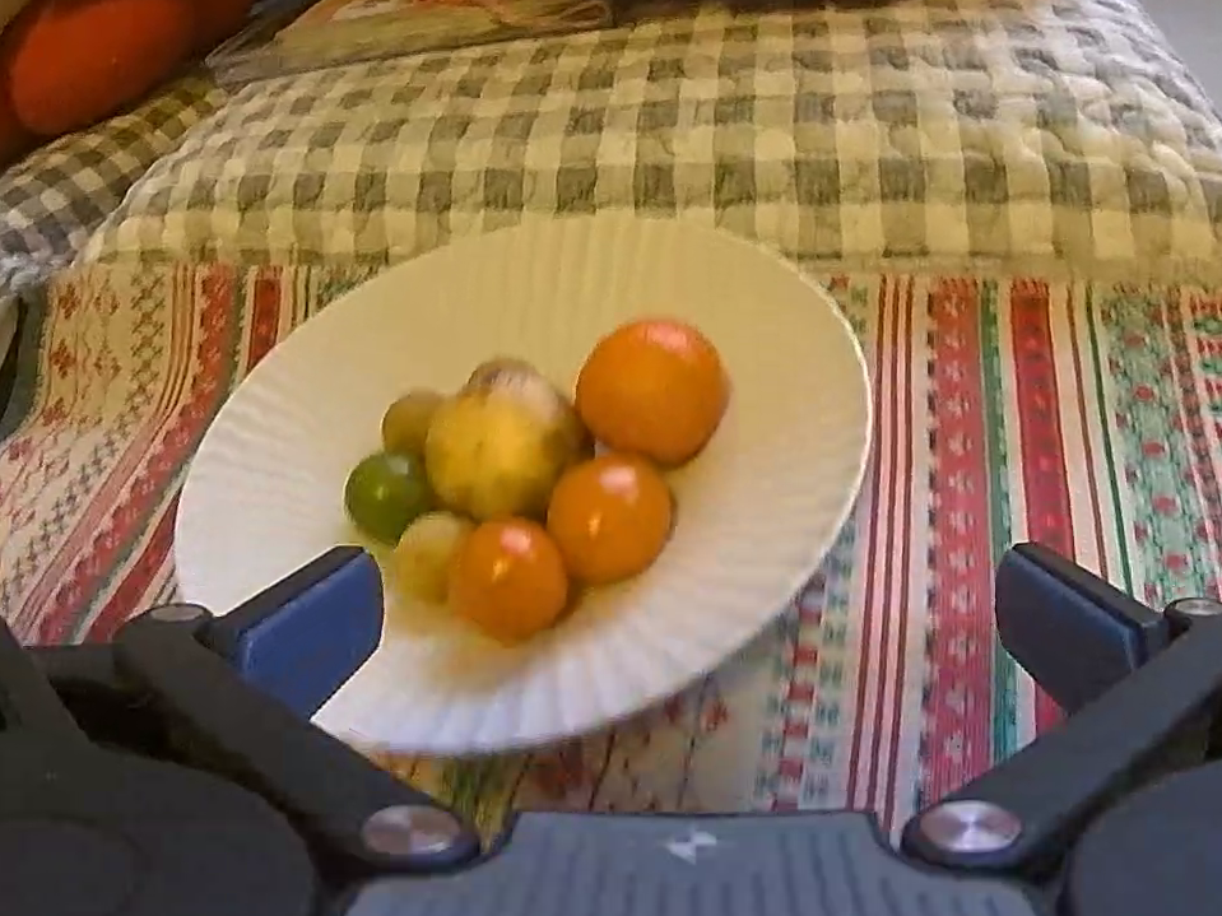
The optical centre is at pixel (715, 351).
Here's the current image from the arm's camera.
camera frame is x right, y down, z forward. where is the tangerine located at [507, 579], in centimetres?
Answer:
-4.5, 6.2, 22.9
